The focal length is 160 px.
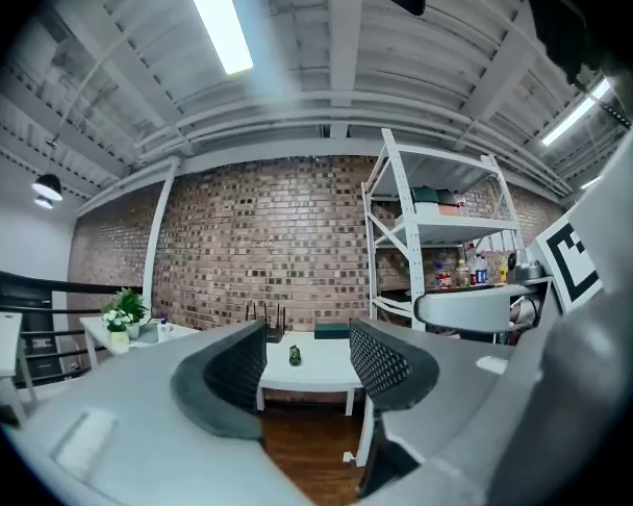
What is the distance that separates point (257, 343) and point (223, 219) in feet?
5.04

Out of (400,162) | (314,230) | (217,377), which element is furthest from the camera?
(314,230)

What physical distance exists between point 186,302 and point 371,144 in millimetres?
2446

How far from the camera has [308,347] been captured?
2.857ft

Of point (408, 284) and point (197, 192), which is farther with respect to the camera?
point (197, 192)

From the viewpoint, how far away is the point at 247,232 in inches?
50.75

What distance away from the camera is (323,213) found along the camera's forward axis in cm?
130.2

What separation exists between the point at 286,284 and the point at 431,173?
1.33m

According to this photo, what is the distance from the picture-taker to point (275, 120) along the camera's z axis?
1.16 metres

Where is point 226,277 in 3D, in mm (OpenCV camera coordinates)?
(-769, 216, 1226)

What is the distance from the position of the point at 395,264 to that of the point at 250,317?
4.096 ft

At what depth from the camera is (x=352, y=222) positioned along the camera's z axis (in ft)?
4.22

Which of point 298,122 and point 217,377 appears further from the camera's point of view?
point 298,122

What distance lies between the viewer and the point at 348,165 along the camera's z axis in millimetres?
1383

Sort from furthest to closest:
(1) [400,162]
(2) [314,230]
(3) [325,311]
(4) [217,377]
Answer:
1. (2) [314,230]
2. (3) [325,311]
3. (1) [400,162]
4. (4) [217,377]

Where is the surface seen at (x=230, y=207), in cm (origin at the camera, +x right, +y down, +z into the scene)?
(-81.2, -42.6, 133.4)

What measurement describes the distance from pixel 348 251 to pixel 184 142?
6.713ft

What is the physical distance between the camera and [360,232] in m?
1.27

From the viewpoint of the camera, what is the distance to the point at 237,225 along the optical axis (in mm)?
1303

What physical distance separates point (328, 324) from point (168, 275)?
1.63 metres

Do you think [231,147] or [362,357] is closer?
[362,357]

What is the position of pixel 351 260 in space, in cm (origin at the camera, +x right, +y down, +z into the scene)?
(27.6, 6.3, 123.1)

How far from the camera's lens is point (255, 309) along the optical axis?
117.8cm
